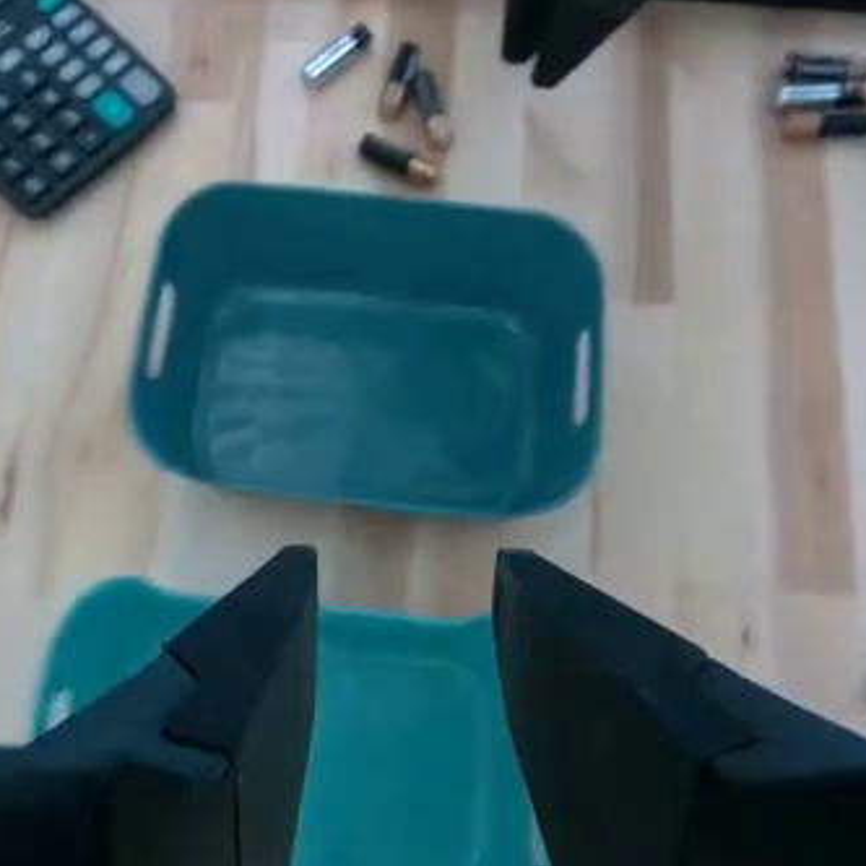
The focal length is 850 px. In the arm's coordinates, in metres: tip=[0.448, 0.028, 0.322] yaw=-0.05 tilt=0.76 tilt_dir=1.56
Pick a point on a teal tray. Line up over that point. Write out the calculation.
Teal tray: at (367, 352)
Spot straight below the gripper: (384, 755)
Offset right in the image ≈ -0.004 m
Offset up in the image ≈ 0.202 m
Image right, in the arm's axes = (cos(yaw), sin(yaw)) = (cos(-0.05), sin(-0.05)) = (0.999, -0.050)
Image up, in the arm's axes = (-sin(yaw), cos(yaw)) = (0.050, 0.999)
Move = offset right * image right + offset up * image up = -0.004 * (0.999, -0.050) + 0.202 * (0.050, 0.999) = (0.006, 0.202) m
New position = tip + move = (0.448, 0.028) + (0.006, 0.202) = (0.454, 0.230) m
Distance to move = sqrt(0.006^2 + 0.202^2) = 0.202 m
Lined up to begin with (within 0.02 m)? 0.202 >= 0.02, so no
